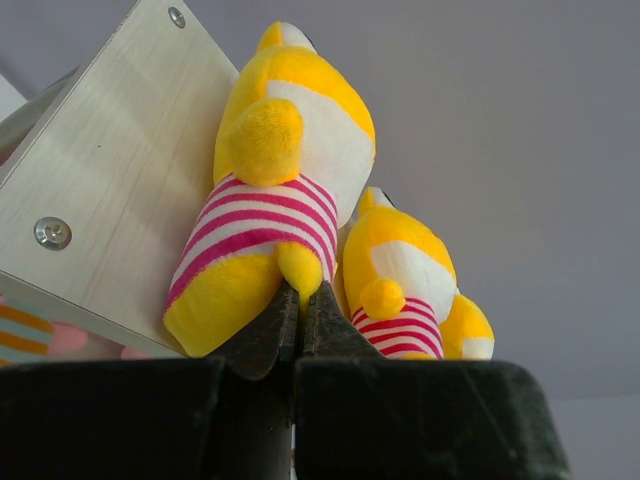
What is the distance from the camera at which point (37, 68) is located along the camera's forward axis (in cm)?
45.9

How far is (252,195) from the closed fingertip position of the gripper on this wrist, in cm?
4.2

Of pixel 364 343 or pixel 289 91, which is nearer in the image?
pixel 364 343

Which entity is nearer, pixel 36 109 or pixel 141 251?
pixel 141 251

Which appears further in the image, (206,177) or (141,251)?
(206,177)

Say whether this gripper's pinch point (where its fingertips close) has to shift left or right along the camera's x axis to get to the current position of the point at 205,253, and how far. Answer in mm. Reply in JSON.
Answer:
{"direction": "left", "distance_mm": 36}

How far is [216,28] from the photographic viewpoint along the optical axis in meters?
0.399

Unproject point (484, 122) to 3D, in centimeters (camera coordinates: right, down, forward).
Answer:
(17.7, -13.5, 42.5)

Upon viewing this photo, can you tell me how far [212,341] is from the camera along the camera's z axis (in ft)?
0.448

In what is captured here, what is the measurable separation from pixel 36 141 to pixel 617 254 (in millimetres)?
622

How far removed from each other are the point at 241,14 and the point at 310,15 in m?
0.070

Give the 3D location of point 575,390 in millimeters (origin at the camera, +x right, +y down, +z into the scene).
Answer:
(486, 278, 744)

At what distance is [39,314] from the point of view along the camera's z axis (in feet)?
1.032

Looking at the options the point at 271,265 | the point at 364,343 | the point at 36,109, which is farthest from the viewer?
the point at 36,109

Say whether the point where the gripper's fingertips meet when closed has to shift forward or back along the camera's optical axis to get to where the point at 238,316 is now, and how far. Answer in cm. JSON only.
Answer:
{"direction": "back", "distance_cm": 1.8}

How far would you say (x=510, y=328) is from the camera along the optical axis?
0.650 m

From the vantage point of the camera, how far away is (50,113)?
143 millimetres

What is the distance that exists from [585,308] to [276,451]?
66.8 cm

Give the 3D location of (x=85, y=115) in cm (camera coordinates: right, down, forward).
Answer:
(-9.4, -5.2, 15.3)

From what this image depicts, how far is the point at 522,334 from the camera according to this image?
2.152 ft

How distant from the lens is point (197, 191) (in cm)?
19.9

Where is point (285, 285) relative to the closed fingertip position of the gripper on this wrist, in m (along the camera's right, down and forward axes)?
(-0.007, -0.003, -0.018)

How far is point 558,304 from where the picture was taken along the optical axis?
1.952ft

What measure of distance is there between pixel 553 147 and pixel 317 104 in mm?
363

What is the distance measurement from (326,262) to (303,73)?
0.092 meters

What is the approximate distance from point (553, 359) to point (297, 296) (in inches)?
28.73

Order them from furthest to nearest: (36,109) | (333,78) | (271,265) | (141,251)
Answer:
(36,109) > (333,78) > (141,251) > (271,265)
